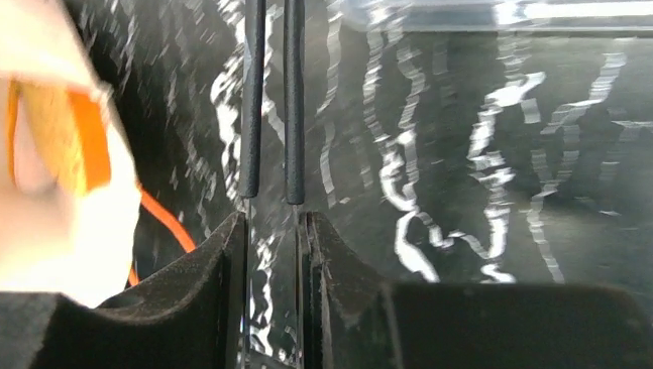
Prompt: How much distance separates the camera from the surface at (214, 346)? Roughly is fine.
Response: 9 centimeters.

Prompt: Tell me the distance from the viewpoint to the surface at (427, 270). Roughly is fine.
Response: 26 centimeters.

Prompt: Find the distance between the black white-veined marble tabletop at (526, 225) and the camera. Roughly is fine.
Response: 22 centimeters.

Prompt: Is the distance from the camera to the surface at (554, 277) greater than the distance to the surface at (108, 8)? Reply YES or NO.
Response: NO.

Prompt: how far away is the surface at (232, 54) from the camera in this shot
Roughly is fine.
Response: 30 centimeters.

Prompt: what is distance of the surface at (279, 364) to the camera
Roughly is fine.
Response: 34 centimeters.

Prompt: So how far away from us is the surface at (190, 367) in this picture? Roughly is fine.
Response: 7 centimeters.

